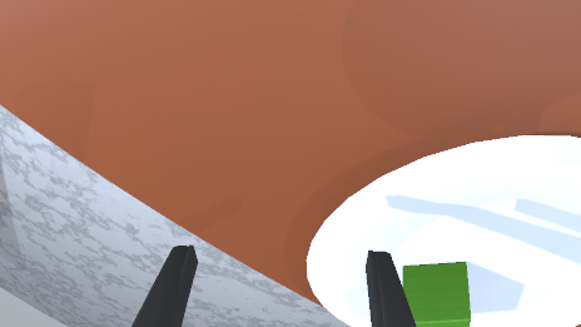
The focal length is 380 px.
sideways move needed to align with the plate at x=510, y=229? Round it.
Around 5 inches right.
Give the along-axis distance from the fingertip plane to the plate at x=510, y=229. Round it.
Roughly 2 inches ahead of the tips.
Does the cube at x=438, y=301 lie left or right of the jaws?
Pretty sure it's right.
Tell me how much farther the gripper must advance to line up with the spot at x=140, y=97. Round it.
Estimated 3 inches.
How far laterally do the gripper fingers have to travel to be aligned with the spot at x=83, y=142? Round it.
Probably 5 inches left.
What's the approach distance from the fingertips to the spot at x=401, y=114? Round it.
About 2 inches, forward only.
